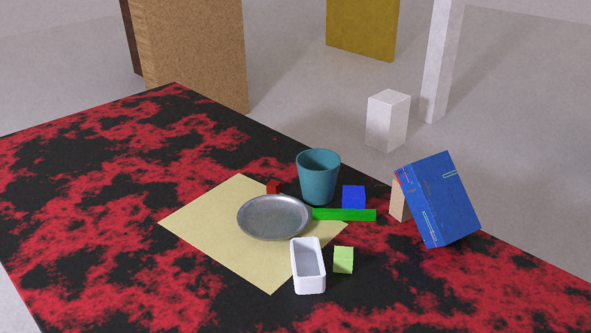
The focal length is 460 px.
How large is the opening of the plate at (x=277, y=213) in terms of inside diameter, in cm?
12.8

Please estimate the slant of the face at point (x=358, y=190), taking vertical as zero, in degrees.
90

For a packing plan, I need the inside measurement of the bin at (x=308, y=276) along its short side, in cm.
4.0

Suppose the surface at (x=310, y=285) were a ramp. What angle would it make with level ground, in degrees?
90

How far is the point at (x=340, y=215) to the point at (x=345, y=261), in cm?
13.5

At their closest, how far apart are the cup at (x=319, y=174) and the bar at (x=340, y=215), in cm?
3.2

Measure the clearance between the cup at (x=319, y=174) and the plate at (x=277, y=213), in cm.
1.7

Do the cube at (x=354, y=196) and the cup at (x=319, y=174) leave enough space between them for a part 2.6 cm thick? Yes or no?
No

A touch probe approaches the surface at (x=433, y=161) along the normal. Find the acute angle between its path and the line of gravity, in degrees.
46

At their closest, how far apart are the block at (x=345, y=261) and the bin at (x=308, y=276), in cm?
1.8

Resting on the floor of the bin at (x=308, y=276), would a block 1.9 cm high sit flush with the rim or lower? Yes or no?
Yes

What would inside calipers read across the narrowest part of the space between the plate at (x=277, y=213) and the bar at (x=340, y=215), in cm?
0.5

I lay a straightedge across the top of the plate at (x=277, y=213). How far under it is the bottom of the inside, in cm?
1.2

